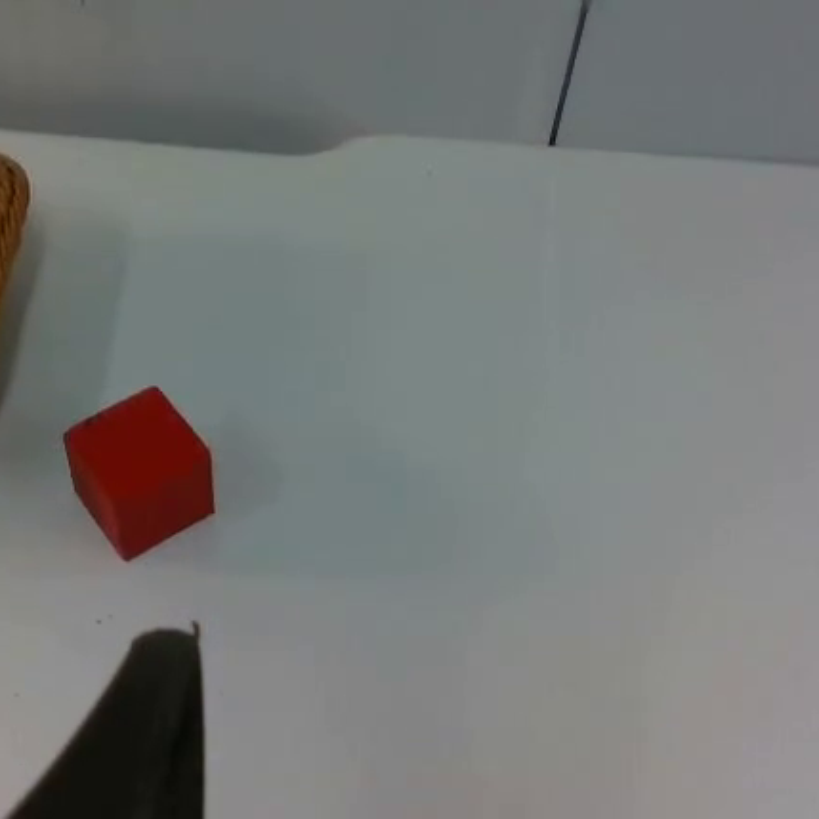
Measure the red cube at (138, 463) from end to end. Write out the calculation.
True span ≈ 6.5 cm
Endpoints: (107, 408), (176, 532)
Apparent span = sqrt((176 - 107)^2 + (532 - 408)^2) = 142 px
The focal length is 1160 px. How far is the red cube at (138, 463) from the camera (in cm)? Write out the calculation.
Distance = focal length * true span / apparent span = 1160 * 6.5 / 142 = 53.1 cm
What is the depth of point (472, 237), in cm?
66.9
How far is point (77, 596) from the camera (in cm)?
51.8
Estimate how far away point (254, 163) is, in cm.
71.3
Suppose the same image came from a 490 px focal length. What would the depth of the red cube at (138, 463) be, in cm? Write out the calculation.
Distance = focal length * true span / apparent span = 490 * 6.5 / 142 = 22.4 cm
